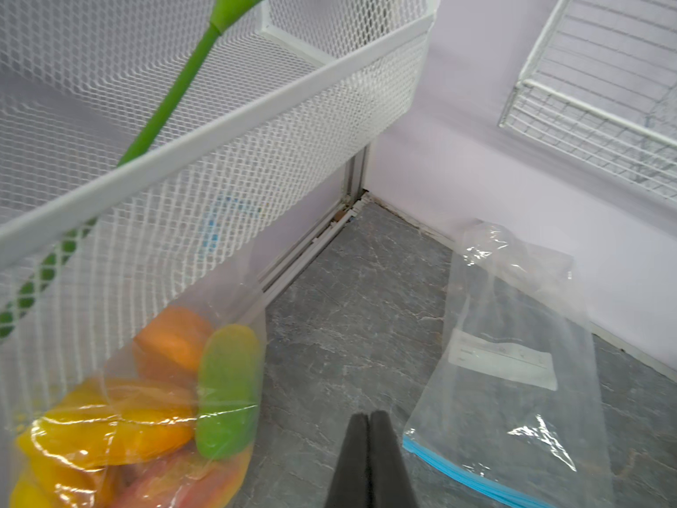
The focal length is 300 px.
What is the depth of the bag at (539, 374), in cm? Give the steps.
Physical size: about 33.0 cm
Edge pixels: (504, 502), (571, 258)
Size in pixels = sqrt((571 - 504)^2 + (502 - 258)^2) = 253 px
Depth = focal length * physical size / size in pixels = 300 * 33.0 / 253 = 39.1 cm
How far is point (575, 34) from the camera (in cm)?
30.4
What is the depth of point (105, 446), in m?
0.204
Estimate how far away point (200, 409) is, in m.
0.244
